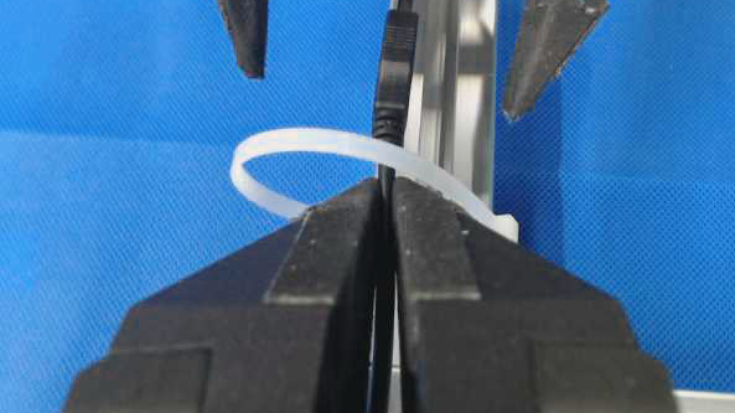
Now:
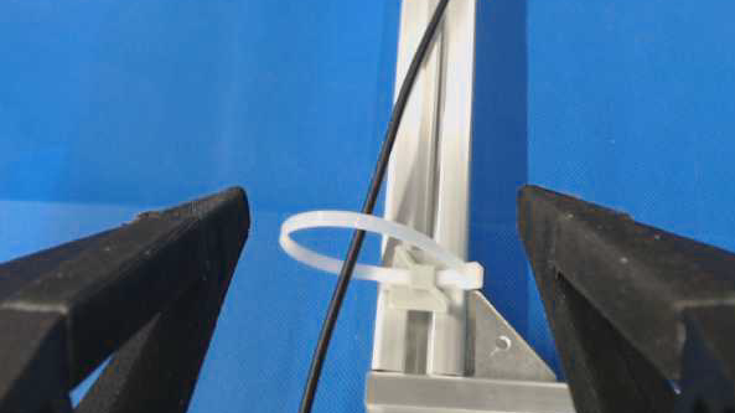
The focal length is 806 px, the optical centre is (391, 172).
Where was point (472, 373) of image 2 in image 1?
hidden
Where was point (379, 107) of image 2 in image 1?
[369, 12]
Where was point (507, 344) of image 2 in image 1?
hidden
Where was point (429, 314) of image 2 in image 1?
hidden
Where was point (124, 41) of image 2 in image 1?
out of view
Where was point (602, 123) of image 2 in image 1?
[659, 42]
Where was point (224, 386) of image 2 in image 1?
hidden
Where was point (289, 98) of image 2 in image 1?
out of view
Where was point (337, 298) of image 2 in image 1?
hidden
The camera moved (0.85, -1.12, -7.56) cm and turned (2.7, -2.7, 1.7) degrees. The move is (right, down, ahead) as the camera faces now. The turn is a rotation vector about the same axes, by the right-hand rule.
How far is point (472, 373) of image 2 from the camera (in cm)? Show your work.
Same point in image 1: hidden, so can't triangulate
Estimated depth ~ 25.3 cm
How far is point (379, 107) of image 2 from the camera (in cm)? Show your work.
Same point in image 1: (369, 12)
Lens distortion: small
Corrected for the turn = (369, 12) rotated by (-2.7, 2.7, -1.7) degrees = (403, 51)
Disparity in y = 51 - 107 = -56 px
Pixels from centre = 51 - 172 = -121 px
Depth = (focal length * move down - pixels from centre * move ahead) / disparity = (806 * (-1.12) - (-121) * (-7.56)) / (-56) = (-902.72 - 914.76) / (-56) = -1817.48 / (-56) = 32.5 cm
